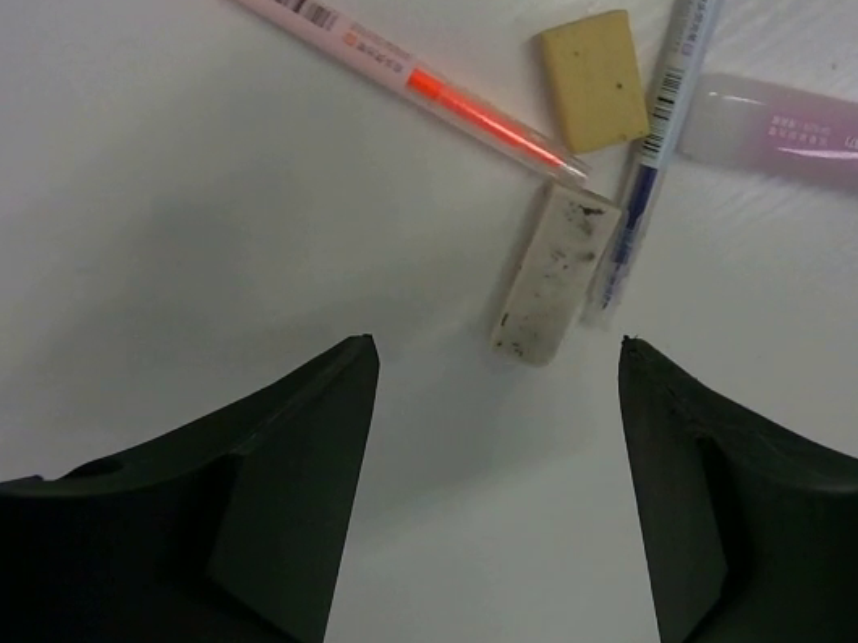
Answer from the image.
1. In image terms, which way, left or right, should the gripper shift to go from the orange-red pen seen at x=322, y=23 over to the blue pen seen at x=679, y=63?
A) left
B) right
B)
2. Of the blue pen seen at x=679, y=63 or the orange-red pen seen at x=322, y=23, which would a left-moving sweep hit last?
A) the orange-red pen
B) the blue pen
A)
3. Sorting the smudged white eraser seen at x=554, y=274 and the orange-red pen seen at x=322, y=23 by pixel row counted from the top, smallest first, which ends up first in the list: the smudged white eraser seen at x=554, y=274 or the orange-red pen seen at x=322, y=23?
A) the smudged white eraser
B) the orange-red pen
B)
